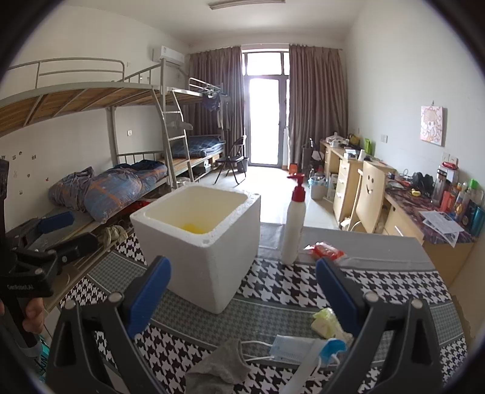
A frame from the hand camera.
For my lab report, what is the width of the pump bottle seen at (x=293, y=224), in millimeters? 37mm
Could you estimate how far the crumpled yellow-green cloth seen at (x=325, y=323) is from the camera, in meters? 0.239m
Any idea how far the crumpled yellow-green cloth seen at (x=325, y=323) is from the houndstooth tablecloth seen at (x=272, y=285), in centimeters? 13.9cm
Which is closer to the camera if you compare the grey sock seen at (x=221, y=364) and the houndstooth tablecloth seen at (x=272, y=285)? the grey sock
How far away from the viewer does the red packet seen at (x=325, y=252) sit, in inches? 15.8in
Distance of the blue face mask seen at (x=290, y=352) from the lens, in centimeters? 21.0cm
